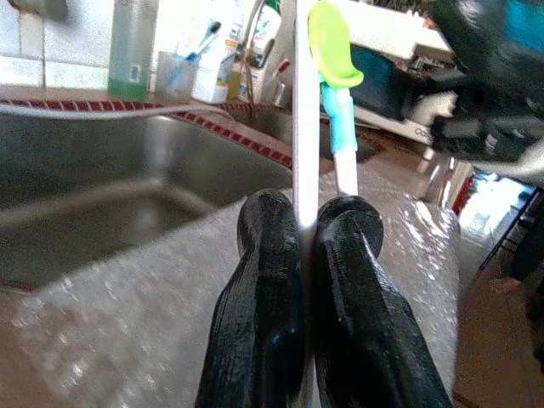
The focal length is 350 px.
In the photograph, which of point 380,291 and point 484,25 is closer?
point 380,291

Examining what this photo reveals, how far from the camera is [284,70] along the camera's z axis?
3.077ft

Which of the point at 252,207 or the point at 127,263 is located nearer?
the point at 252,207

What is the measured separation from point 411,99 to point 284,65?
792 millimetres

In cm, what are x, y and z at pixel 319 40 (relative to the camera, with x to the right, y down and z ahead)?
(1.4, -5.0, 10.4)

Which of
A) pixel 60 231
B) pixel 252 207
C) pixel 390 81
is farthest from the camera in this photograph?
pixel 60 231

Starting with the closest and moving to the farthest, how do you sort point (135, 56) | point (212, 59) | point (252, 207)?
point (252, 207) < point (135, 56) < point (212, 59)

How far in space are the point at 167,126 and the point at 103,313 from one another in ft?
1.594

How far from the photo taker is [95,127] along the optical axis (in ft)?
1.554

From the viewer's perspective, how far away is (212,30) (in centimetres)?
62.1

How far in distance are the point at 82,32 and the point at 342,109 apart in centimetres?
54.2

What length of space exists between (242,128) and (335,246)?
0.571m

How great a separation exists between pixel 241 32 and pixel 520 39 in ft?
2.532

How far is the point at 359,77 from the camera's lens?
0.372ft

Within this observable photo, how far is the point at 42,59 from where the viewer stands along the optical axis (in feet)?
1.542

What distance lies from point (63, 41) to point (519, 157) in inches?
22.40

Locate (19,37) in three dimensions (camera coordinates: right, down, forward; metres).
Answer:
(-0.330, -0.211, 0.435)

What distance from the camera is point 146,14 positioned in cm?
52.0

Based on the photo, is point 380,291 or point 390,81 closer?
point 380,291

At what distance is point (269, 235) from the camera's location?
3.19 inches

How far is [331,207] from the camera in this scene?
3.79 inches

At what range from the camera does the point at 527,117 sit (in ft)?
0.455

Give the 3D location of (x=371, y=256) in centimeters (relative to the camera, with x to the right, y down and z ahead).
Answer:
(2.1, 1.2, 7.3)
